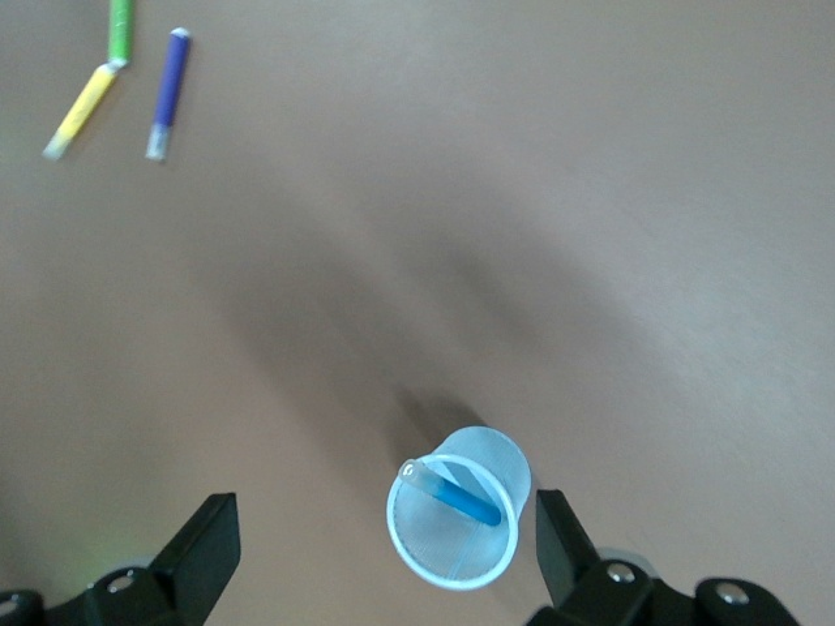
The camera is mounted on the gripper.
(1) Estimate how far from the lens the blue marker @ x=453, y=493 is. No need to be exact. Use a full sentence.
Solution: The camera is separated from the blue marker @ x=453, y=493 by 36cm.
(2) Say the depth of the pale blue cup @ x=461, y=524. No need to be exact. Use a full sentence.
Solution: The pale blue cup @ x=461, y=524 sits 40cm from the camera.
(3) need width of the pale blue cup @ x=461, y=524
No need to be exact. Use a full sentence.
Solution: The estimated width of the pale blue cup @ x=461, y=524 is 9cm.
